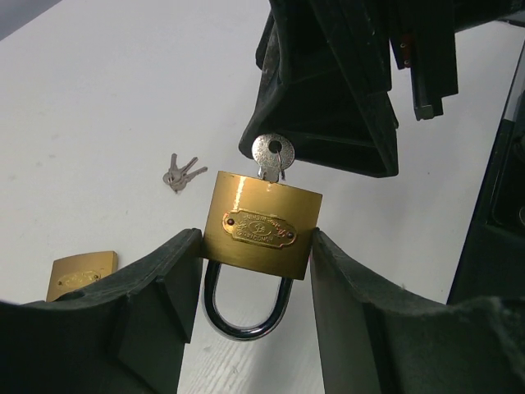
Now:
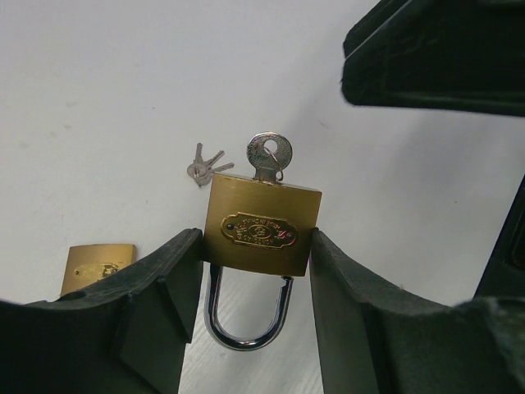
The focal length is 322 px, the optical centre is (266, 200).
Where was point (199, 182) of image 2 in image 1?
[175, 188]
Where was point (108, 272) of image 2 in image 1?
[90, 278]
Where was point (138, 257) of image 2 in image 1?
[119, 263]
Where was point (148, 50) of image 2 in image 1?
[124, 81]
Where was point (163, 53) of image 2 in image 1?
[138, 81]
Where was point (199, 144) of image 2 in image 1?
[174, 154]
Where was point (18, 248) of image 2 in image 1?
[6, 269]
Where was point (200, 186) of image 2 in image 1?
[176, 191]
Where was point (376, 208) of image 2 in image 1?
[349, 190]
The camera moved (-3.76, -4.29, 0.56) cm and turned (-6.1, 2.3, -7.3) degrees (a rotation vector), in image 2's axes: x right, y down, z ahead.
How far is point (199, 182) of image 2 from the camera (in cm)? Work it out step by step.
Match in image 1: (175, 188)
Lens distortion: small
Corrected for the turn = (175, 188) rotated by (6.1, -2.3, 7.3) degrees = (164, 140)
Parallax in y = 140 - 182 = -42 px
Pixels from centre = 140 - 200 = -60 px
Depth = (focal length * move down - pixels from centre * move ahead) / parallax = (322 * (-4.29) - (-60) * 0.56) / (-42) = (-1381.38 - (-33.6)) / (-42) = -1347.78 / (-42) = 32.1 cm
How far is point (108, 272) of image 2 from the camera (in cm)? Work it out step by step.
Match in image 1: (90, 278)
Lens distortion: small
Corrected for the turn = (90, 278) rotated by (6.1, -2.3, 7.3) degrees = (69, 220)
Parallax in y = 220 - 272 = -52 px
Pixels from centre = 220 - 200 = 20 px
Depth = (focal length * move down - pixels from centre * move ahead) / parallax = (322 * (-4.29) - 20 * 0.56) / (-52) = (-1381.38 - 11.2) / (-52) = -1392.58 / (-52) = 26.8 cm
